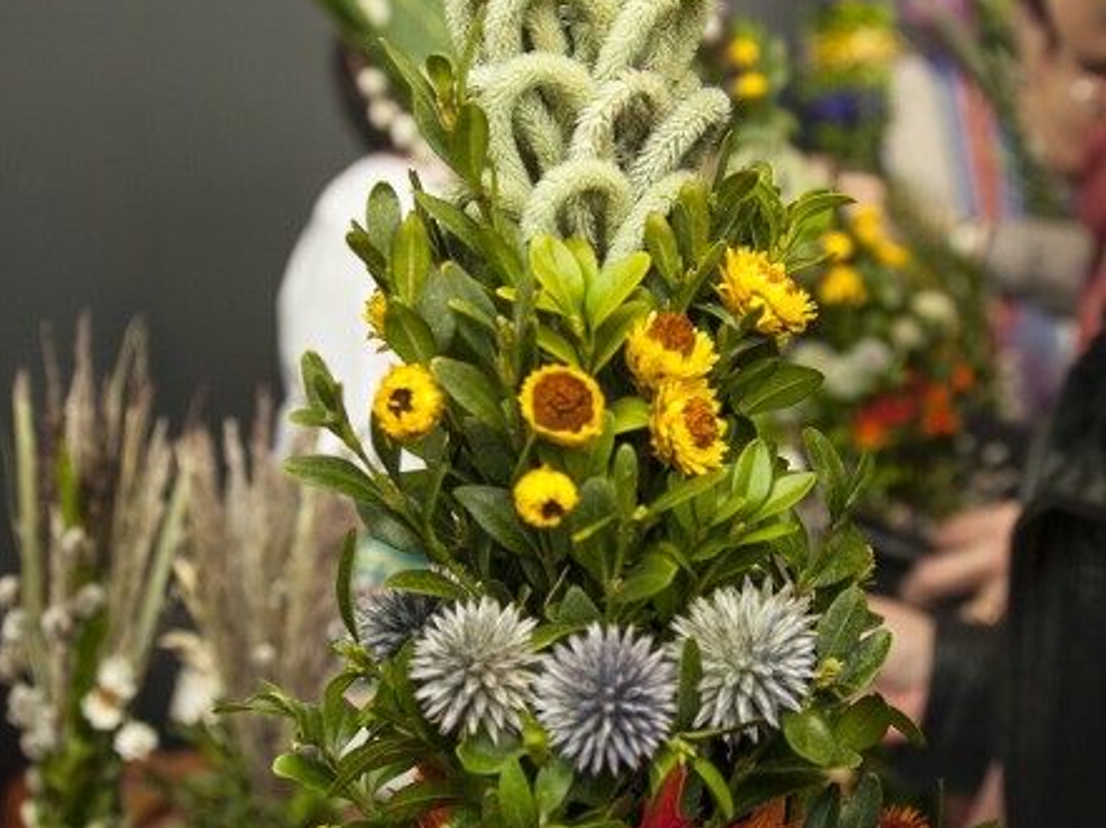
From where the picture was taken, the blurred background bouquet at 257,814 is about 51.4 inches away.
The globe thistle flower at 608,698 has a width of 1.8 inches.
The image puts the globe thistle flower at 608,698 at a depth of 33.4 inches.
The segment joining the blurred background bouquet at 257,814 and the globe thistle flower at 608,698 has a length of 18.9 inches.
